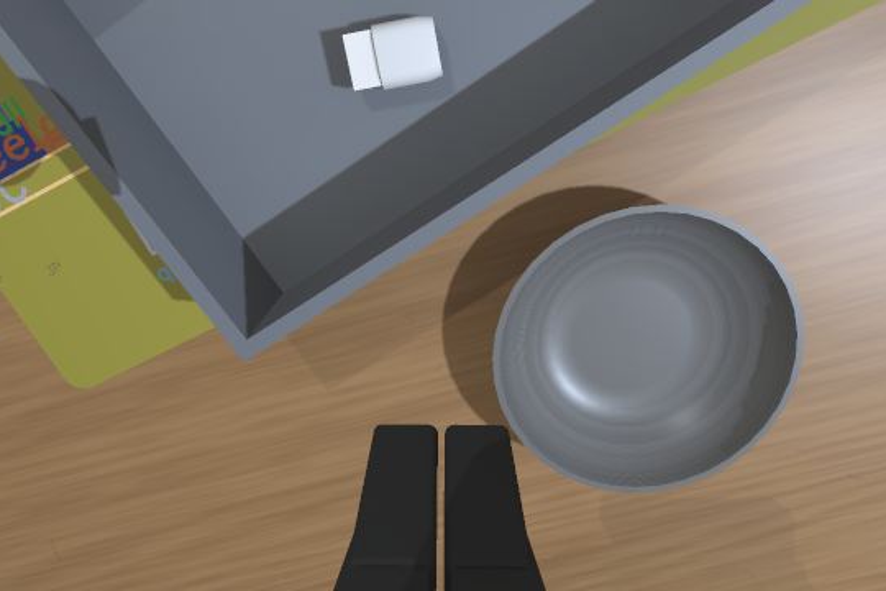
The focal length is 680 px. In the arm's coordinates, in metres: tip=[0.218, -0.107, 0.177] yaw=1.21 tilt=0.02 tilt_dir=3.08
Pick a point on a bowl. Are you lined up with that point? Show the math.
Bowl: pixel (648, 348)
Spot straight below the gripper: (445, 231)
Error right in the image ≈ 0.101 m
Error up in the image ≈ -0.072 m
Image right, in the arm's axes = (cos(yaw), sin(yaw)) = (cos(1.21), sin(1.21)) = (0.353, 0.936)
Image up, in the arm's axes = (-sin(yaw), cos(yaw)) = (-0.936, 0.353)
Move = error right * image right + error up * image up = 0.101 * (0.353, 0.936) + (-0.072) * (-0.936, 0.353) = (0.103, 0.069) m
Goal = tip + move = (0.218, -0.107) + (0.103, 0.069) = (0.321, -0.038) m
Distance to move = sqrt(0.103^2 + 0.069^2) = 0.124 m
Lined up (within 0.02 m)? 0.124 >= 0.02, so no
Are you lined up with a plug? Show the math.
Plug: pixel (394, 54)
Spot straight below the gripper: (445, 231)
Error right in the image ≈ -0.021 m
Error up in the image ≈ 0.064 m
Image right, in the arm's axes = (cos(yaw), sin(yaw)) = (cos(1.21), sin(1.21)) = (0.353, 0.936)
Image up, in the arm's axes = (-sin(yaw), cos(yaw)) = (-0.936, 0.353)
Move = error right * image right + error up * image up = -0.021 * (0.353, 0.936) + 0.064 * (-0.936, 0.353) = (-0.067, 0.003) m
Goal = tip + move = (0.218, -0.107) + (-0.067, 0.003) = (0.151, -0.104) m
Distance to move = sqrt((-0.067)^2 + 0.003^2) = 0.067 m
Lined up (within 0.02 m)? 0.067 >= 0.02, so no
